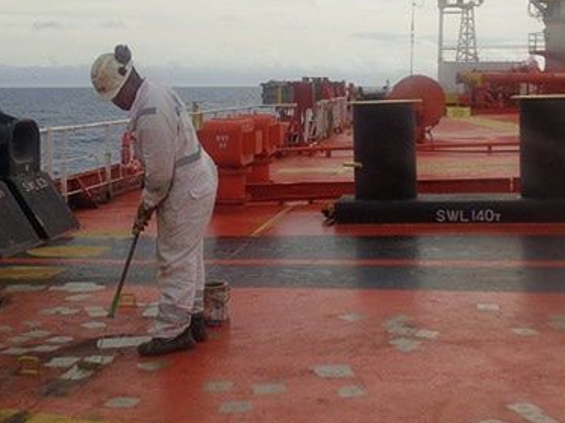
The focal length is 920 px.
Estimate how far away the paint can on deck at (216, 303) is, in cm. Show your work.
Edge pixels: (216, 280), (216, 326)
Physical size ≈ 29.6 cm
Size in the image = 326 − 280 = 46 px
Distance from the camera = focal length × physical size ÷ size in the image = 920 × 29.6 ÷ 46 = 592.0 cm
